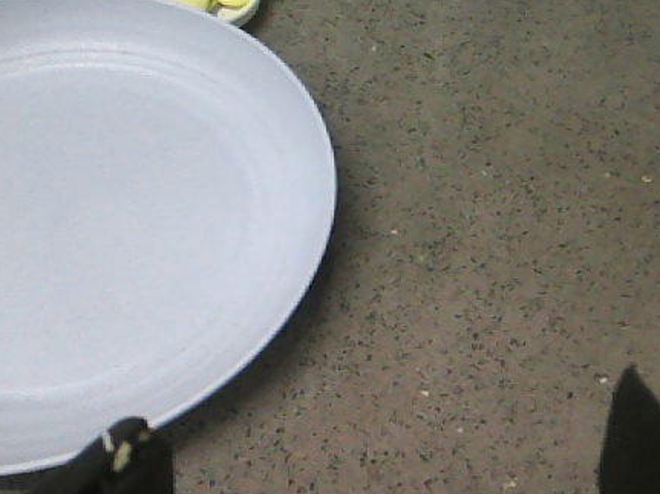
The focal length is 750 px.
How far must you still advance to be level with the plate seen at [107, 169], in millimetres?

Roughly 224 mm.

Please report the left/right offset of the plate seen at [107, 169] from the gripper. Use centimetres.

Left by 11.8 cm.

